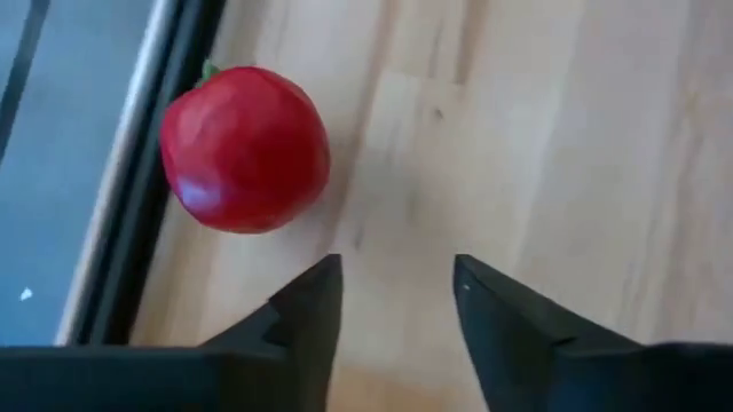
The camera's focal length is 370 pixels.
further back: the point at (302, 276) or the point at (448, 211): The point at (448, 211).
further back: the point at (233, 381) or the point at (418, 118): The point at (418, 118).
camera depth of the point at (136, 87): 7.5 inches.
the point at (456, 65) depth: 7.2 inches.
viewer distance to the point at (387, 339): 7.1 inches.
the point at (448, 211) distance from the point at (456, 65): 2.9 inches.
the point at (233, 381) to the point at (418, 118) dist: 6.5 inches.
